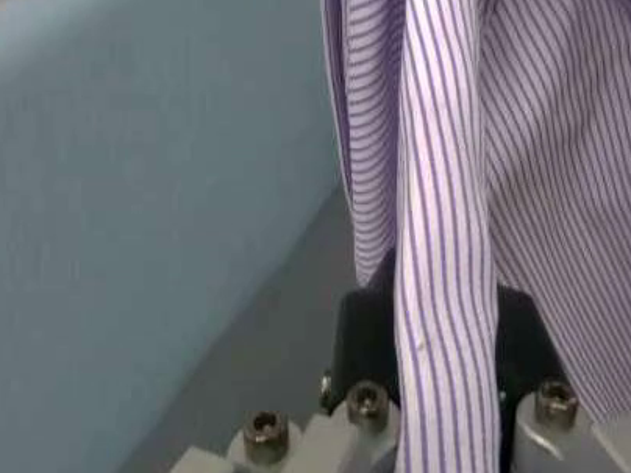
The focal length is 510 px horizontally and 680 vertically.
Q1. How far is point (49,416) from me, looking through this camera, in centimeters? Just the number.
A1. 62.5

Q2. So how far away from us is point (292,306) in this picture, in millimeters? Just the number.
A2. 729

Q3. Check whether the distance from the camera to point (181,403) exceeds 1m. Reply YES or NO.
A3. NO

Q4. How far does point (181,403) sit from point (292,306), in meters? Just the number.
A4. 0.181

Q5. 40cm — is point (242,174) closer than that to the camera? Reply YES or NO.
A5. NO

